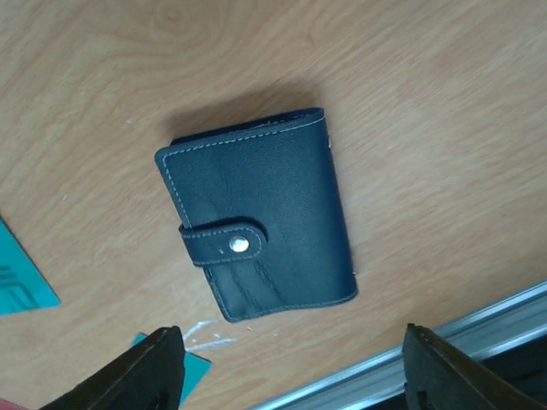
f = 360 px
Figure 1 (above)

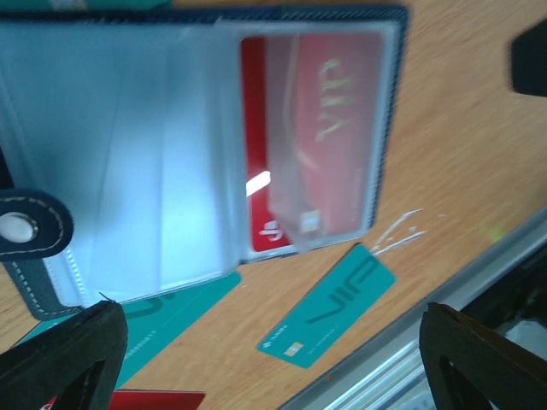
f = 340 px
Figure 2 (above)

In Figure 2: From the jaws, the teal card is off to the right as seen in the photo.
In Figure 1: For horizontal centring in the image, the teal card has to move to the right.
